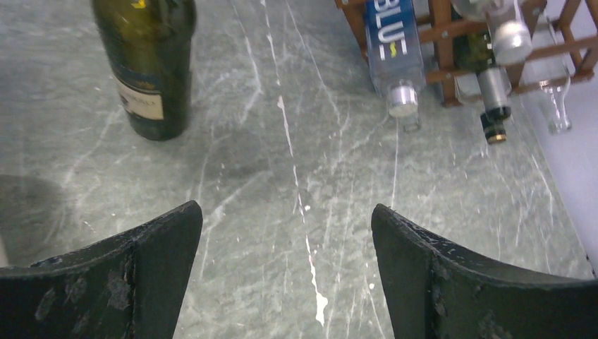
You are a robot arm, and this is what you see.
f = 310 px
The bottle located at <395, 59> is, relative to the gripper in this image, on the right.
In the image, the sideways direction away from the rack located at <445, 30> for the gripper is left.
